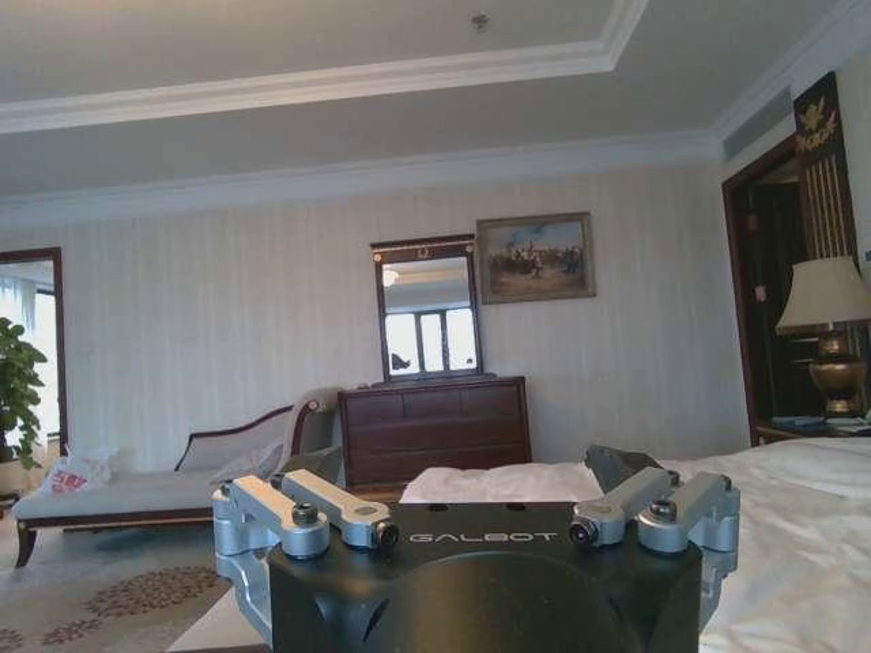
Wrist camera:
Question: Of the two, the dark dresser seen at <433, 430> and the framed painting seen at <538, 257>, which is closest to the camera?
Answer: The dark dresser is closer.

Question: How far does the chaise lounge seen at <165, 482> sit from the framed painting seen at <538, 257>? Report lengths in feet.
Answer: That's roughly 9.3 ft.

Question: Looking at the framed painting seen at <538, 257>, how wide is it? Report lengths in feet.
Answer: I'd estimate 2.6 ft.

